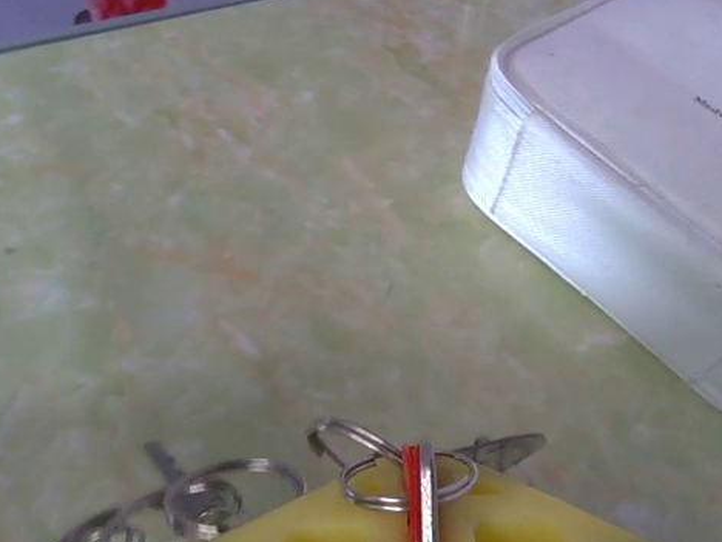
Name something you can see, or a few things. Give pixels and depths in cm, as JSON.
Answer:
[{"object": "red-headed silver key", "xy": [417, 518], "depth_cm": 7.1}]

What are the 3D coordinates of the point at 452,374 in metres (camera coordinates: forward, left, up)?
(0.323, -0.050, -0.056)

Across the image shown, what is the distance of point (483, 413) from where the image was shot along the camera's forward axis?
31.1cm

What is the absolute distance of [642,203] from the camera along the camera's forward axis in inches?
11.39

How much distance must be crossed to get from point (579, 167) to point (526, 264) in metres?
0.082

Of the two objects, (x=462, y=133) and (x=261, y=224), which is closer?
(x=261, y=224)

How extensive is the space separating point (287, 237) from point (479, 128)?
0.135 metres

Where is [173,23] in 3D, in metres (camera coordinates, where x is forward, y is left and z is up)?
(0.488, 0.150, 0.198)

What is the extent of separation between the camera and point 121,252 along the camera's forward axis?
357 mm

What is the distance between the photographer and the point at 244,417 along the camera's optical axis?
0.304 metres

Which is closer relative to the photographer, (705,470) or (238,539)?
(238,539)

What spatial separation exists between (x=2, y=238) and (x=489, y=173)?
0.288 meters

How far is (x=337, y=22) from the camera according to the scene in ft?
1.662

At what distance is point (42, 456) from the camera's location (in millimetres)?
289

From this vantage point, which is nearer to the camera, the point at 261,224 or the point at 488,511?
the point at 488,511

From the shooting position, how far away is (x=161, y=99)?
43.5cm

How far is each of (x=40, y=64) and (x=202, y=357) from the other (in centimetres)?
27.7

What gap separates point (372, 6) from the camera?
524 millimetres
